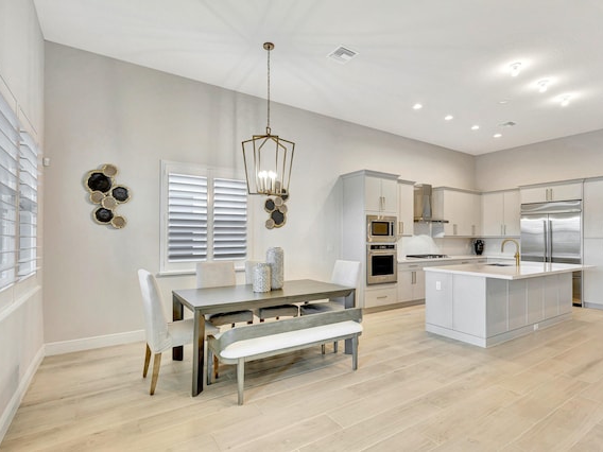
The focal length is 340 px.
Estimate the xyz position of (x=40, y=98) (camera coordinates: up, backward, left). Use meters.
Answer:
(1.26, -3.39, 2.56)

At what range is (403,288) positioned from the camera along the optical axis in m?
5.85

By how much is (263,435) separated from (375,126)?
17.3 ft

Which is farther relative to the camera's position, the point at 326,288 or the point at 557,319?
the point at 557,319

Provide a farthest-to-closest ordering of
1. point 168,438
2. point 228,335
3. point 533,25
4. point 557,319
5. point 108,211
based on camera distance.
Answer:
1. point 557,319
2. point 108,211
3. point 533,25
4. point 228,335
5. point 168,438

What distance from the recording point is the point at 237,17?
122 inches

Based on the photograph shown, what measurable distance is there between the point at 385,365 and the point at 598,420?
5.09 ft

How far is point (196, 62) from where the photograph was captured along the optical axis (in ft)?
12.9

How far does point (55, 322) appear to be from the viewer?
359 cm

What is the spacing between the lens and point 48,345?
3.54m

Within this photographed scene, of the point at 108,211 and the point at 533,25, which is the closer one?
the point at 533,25

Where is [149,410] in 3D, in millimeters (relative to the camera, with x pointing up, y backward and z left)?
(-1315, -2443, 1085)

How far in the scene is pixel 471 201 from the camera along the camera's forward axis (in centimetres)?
734

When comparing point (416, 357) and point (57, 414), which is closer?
point (57, 414)

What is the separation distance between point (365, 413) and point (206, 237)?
2892 mm

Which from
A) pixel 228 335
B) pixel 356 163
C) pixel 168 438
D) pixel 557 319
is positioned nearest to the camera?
pixel 168 438

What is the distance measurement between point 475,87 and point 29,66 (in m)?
4.82

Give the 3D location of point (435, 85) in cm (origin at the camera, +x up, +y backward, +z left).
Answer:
(183, -437, -175)

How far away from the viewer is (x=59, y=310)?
11.9ft

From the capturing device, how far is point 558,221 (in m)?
6.04

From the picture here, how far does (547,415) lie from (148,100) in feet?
16.0

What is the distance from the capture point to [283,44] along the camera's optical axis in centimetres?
350

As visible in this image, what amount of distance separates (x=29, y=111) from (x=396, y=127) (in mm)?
5212
